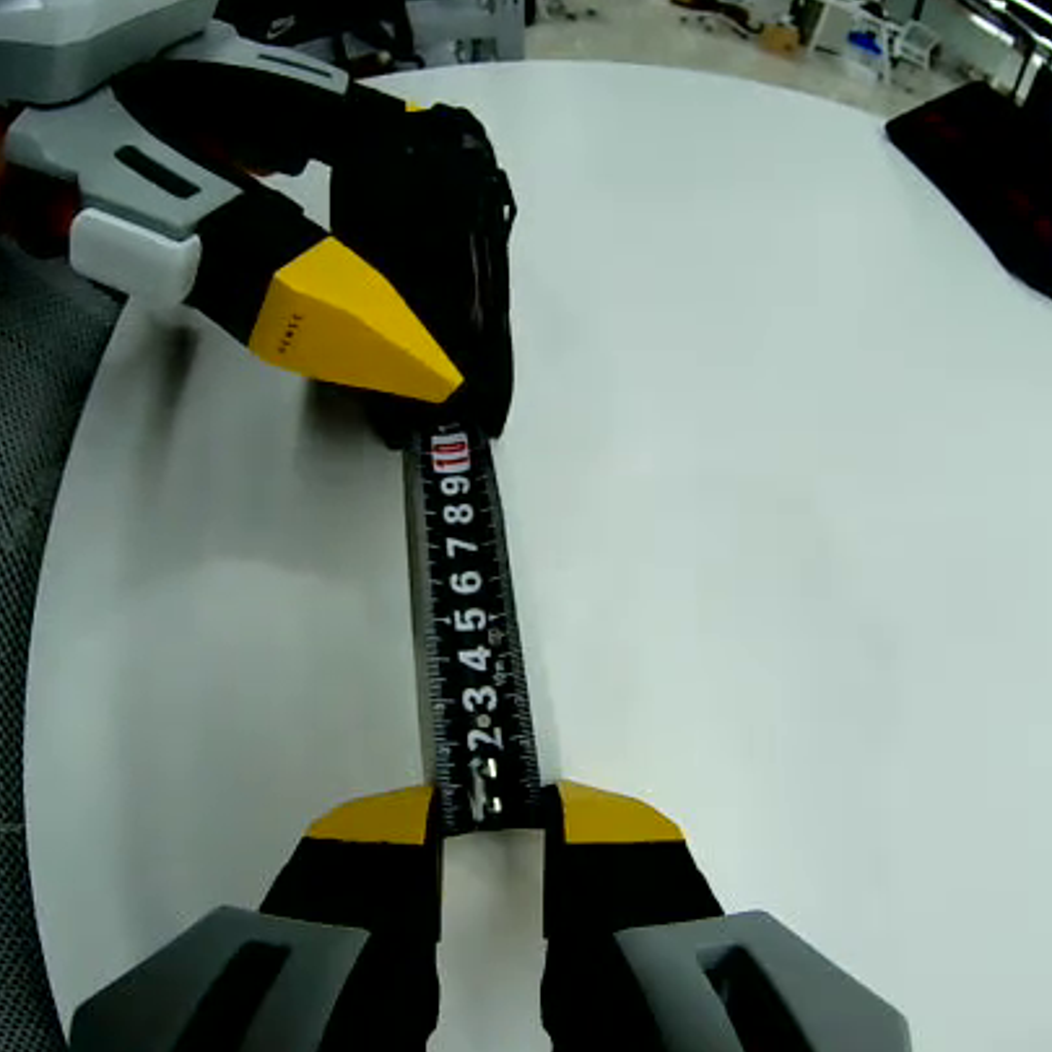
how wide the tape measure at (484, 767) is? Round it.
Just about 2 centimeters.
